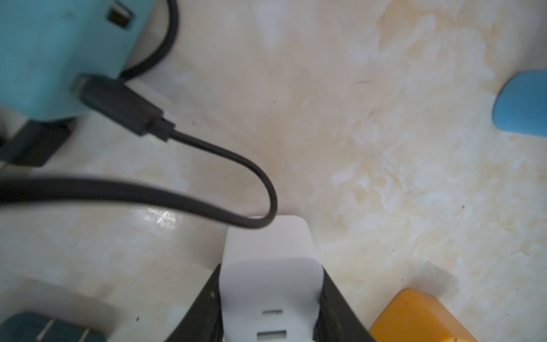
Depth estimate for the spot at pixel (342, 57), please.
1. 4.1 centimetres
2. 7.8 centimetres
2
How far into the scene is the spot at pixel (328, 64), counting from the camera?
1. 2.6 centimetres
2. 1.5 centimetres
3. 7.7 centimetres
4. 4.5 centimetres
3
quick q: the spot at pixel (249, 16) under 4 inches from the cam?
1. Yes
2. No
1
